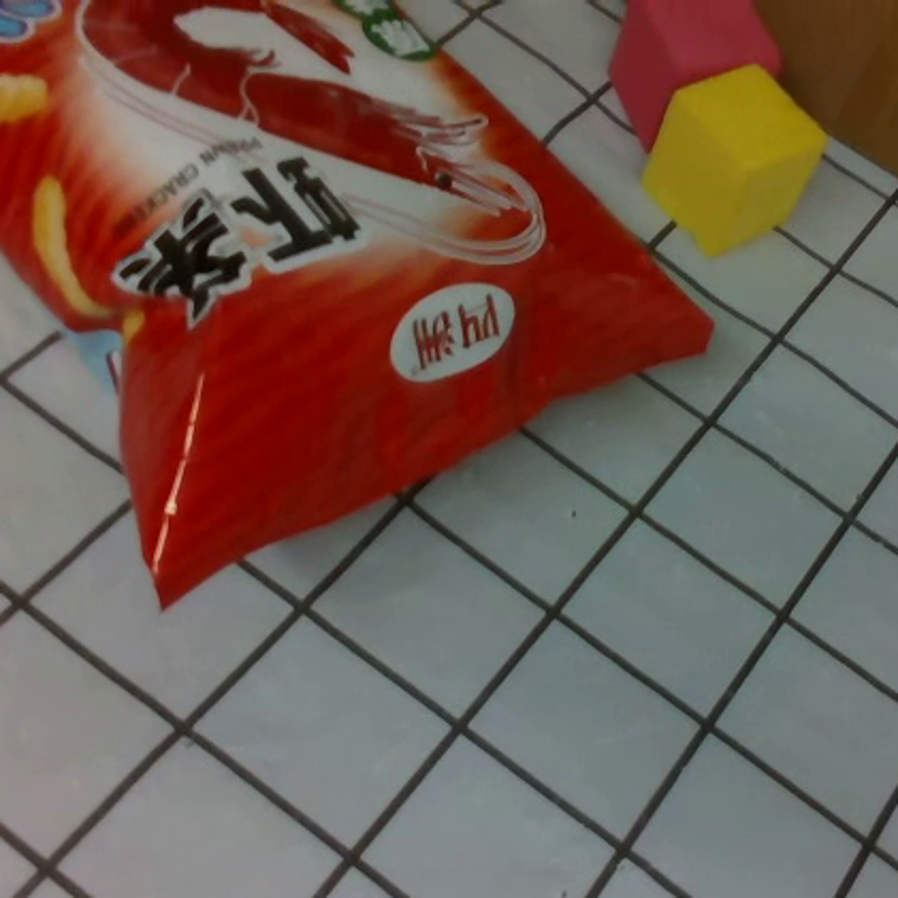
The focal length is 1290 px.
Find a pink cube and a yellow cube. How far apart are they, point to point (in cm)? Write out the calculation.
Pink cube: pixel (675, 43), depth ≈ 37.5 cm
Yellow cube: pixel (736, 148), depth ≈ 36.2 cm
Difference across the image ≈ 3.7 cm
Depth difference = 37.5 − 36.2 = 1.3 cm
Straight-line distance = √(difference across the image² + depth difference²) = √(3.7² + 1.3²) = 3.9 cm
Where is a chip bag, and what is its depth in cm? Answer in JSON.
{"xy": [344, 265], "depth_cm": 27.4}
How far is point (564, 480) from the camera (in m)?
0.340
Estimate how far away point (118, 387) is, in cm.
28.7
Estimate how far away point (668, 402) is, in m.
0.360
